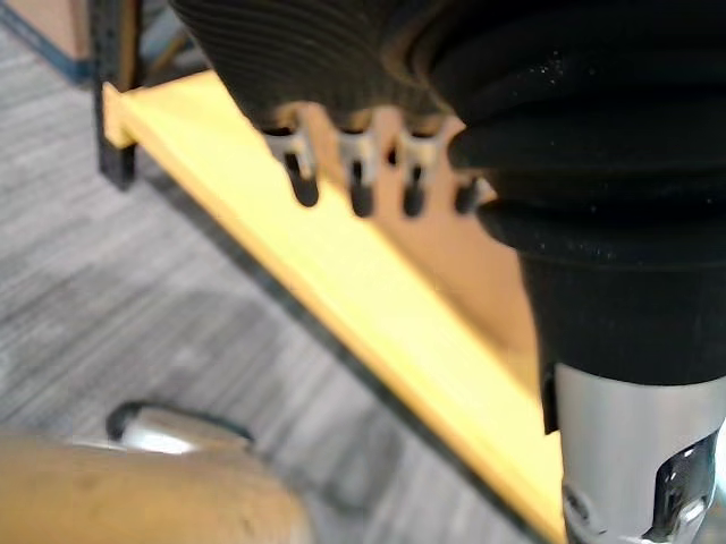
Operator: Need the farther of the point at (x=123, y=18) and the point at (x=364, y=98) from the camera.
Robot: Out of the point at (x=123, y=18) and the point at (x=364, y=98), the one further from the camera is the point at (x=123, y=18).
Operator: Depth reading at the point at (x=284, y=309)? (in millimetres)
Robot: The depth of the point at (x=284, y=309) is 606mm.
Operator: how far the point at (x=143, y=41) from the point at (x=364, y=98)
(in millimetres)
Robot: The actual distance between the point at (x=143, y=41) and the point at (x=364, y=98) is close to 469mm.
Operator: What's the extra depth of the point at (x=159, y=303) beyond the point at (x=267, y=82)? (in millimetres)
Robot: Along the optical axis, the point at (x=159, y=303) is offset behind the point at (x=267, y=82) by 423mm.
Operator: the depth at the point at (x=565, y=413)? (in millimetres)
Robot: The distance between the lens and the point at (x=565, y=413) is 74mm.
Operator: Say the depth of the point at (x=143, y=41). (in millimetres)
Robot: As far as I can tell, the point at (x=143, y=41) is 400mm from the camera.
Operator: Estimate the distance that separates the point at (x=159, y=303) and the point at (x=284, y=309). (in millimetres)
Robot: The real-world distance between the point at (x=159, y=303) and the point at (x=284, y=309) is approximately 187mm.
